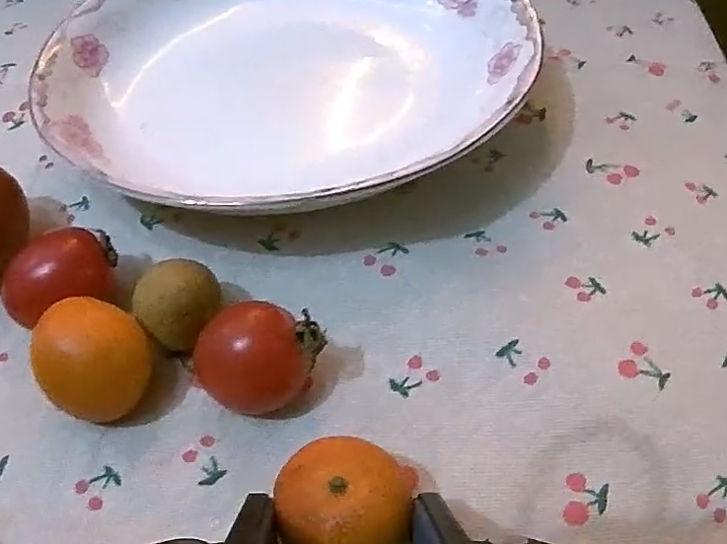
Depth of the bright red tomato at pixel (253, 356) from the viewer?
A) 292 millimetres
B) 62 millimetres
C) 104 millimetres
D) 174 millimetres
D
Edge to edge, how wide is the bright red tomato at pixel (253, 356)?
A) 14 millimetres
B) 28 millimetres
B
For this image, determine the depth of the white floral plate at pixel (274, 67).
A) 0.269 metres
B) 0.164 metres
A
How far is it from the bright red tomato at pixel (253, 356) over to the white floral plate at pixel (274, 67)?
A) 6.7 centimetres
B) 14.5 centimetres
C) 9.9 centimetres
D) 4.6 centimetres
B
